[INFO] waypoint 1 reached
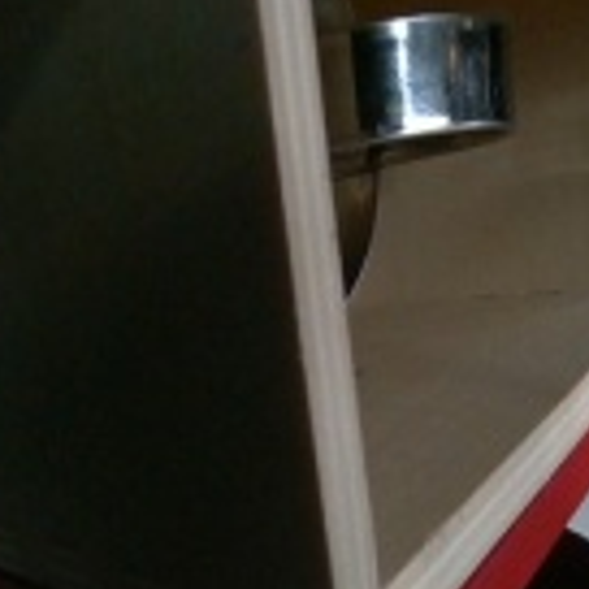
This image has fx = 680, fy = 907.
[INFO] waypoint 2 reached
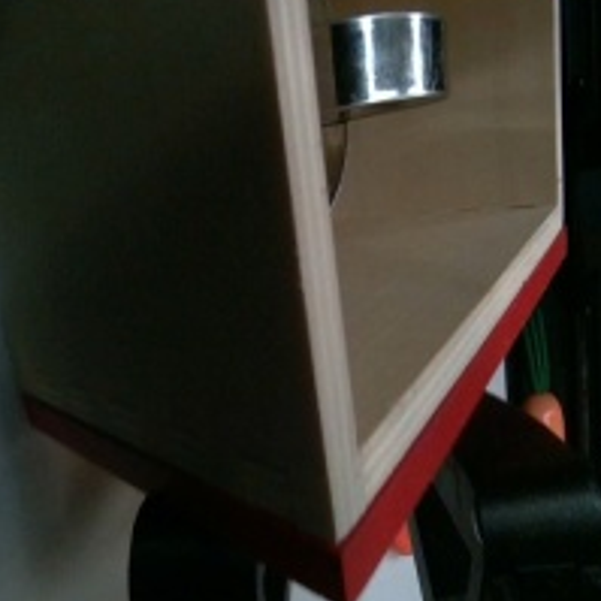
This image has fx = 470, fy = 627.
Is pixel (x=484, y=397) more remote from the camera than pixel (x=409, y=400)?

Yes.

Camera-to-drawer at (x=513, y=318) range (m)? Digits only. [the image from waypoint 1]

0.122

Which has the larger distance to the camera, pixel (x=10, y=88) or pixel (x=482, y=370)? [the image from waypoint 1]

pixel (x=482, y=370)

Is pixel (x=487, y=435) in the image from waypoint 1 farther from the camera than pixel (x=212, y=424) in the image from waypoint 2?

Yes.

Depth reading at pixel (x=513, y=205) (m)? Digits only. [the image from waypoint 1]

0.132

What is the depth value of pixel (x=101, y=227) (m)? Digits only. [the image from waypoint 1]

0.067

